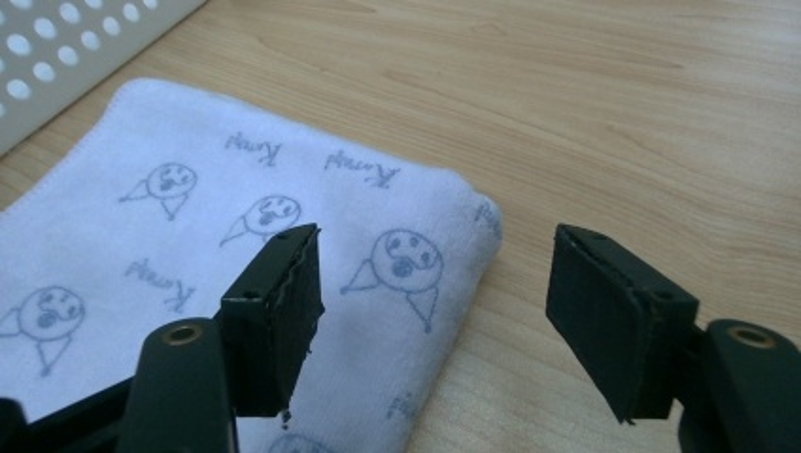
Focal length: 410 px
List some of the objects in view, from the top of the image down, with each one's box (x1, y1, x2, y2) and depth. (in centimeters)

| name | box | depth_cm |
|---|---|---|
| white perforated plastic basket | [0, 0, 206, 155] | 21.1 |
| white folded towel | [0, 79, 501, 453] | 14.8 |

